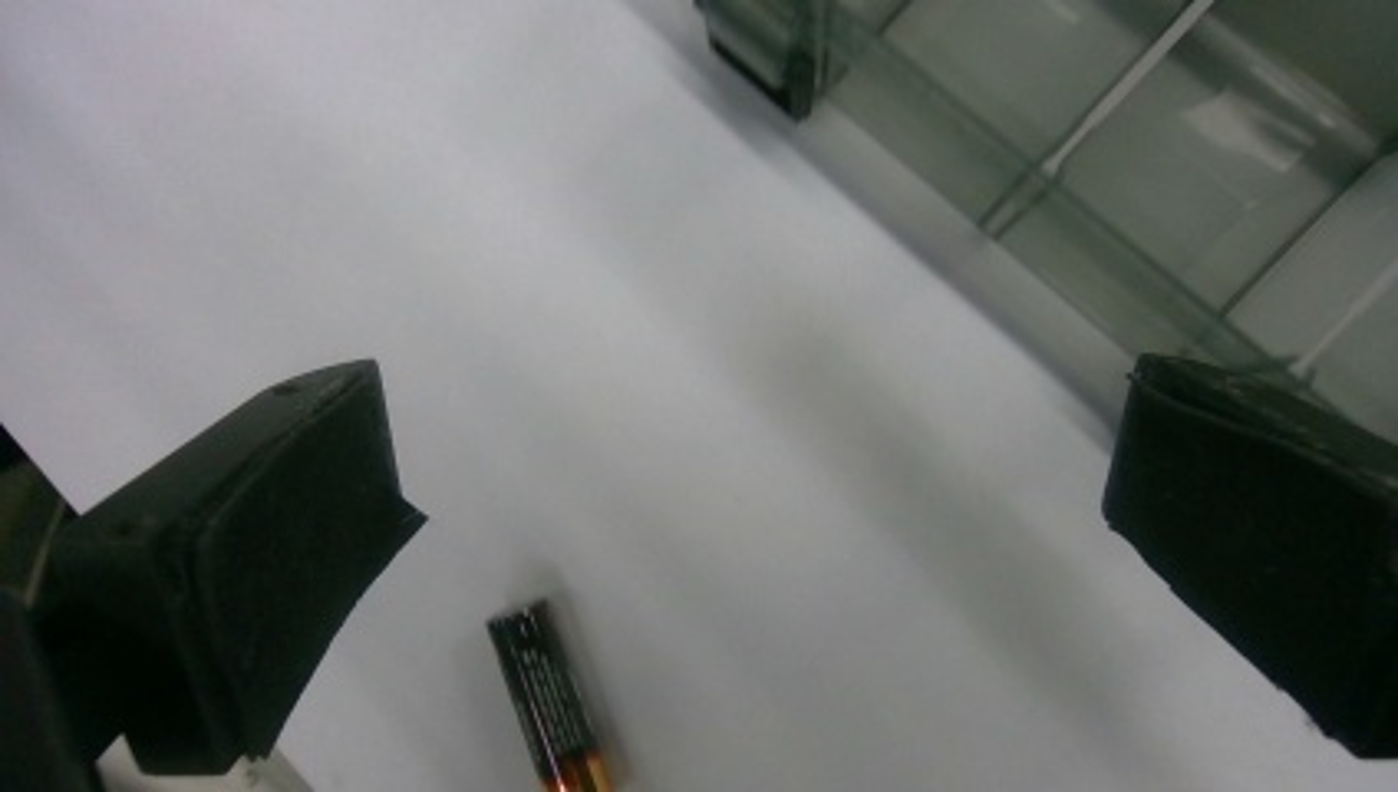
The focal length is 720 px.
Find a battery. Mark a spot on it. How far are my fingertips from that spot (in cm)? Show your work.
Where the fingertips would meet: pixel (754, 437), depth ≈ 11.2 cm
Battery: pixel (555, 697), depth ≈ 15.3 cm
Forward = object depth − fingertip depth = 15.3 − 11.2 = 4.1 cm
Right of the fingertips ≈ -3.9 cm
Down from the fingertips ≈ 5.8 cm
Total distance = √(forward² + right² + down²) = √(4.1² + (-3.9)² + 5.8²) = 8.1 cm
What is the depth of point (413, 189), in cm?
17.3
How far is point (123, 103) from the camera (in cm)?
18.4
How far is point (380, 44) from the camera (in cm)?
17.5
